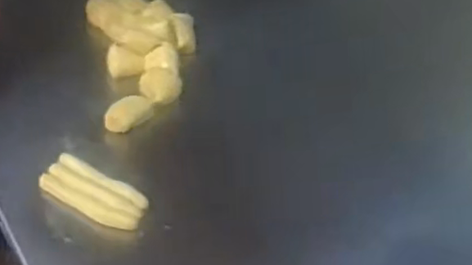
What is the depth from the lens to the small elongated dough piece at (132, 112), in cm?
70.3
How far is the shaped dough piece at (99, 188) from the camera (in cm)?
64.4
